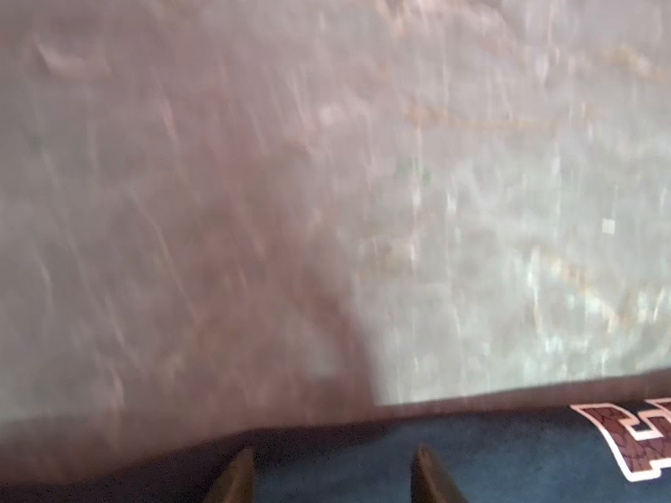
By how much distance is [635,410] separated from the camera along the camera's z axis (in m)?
0.137

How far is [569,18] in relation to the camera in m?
0.129

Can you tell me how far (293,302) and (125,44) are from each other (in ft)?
0.232

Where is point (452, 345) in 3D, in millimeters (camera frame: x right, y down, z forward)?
(36, 27, 117)

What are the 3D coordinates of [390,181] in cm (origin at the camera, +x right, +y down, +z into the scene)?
(1.6, -1.9, 10.9)

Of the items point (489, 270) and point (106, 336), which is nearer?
point (106, 336)

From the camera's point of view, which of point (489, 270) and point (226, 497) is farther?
point (489, 270)

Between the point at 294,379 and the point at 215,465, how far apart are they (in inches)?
1.09

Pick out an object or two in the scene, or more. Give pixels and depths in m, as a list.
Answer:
- maroon letter [669, 437]: 0.132 m

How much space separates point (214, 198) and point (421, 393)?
0.263 feet

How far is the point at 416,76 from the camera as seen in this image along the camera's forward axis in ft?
0.364

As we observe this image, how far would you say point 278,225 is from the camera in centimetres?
9.9

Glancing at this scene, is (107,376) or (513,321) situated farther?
(513,321)

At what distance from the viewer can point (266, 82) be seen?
9.7cm

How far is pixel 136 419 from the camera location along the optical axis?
8.9 cm

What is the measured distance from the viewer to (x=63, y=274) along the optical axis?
0.276ft

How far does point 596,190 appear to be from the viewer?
5.31 inches
